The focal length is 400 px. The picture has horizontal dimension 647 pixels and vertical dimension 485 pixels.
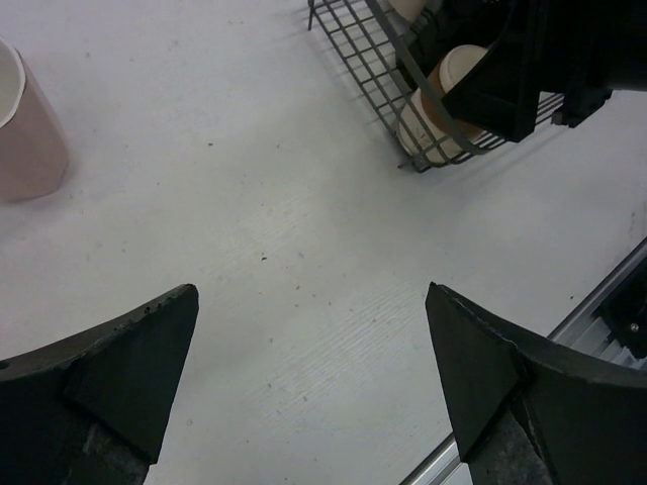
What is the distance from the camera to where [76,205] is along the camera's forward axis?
30.8cm

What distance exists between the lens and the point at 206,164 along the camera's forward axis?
0.346 meters

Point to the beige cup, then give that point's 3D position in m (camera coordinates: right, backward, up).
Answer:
(432, 114), at (0.085, -0.327, 0.109)

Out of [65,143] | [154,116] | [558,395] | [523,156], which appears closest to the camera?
[558,395]

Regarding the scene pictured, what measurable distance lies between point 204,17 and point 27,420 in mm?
403

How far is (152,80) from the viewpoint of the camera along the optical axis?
1.142 ft

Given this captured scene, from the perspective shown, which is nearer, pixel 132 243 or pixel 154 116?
pixel 132 243

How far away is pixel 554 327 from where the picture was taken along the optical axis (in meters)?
0.418

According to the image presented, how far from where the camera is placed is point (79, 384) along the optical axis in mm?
81

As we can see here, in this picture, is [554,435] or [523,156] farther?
[523,156]

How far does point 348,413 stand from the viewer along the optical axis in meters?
0.335

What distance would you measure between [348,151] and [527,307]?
0.816ft

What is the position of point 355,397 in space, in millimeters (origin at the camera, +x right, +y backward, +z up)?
(22, -340, -131)

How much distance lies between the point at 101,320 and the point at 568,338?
448 millimetres

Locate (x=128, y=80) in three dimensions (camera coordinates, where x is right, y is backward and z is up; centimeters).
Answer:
(-17.6, -34.2, 14.5)

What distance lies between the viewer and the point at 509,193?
439 millimetres

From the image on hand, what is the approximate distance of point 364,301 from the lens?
0.361m

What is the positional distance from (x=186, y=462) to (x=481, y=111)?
33.7cm

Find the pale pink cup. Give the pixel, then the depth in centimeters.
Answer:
(25, 132), 22.7 centimeters
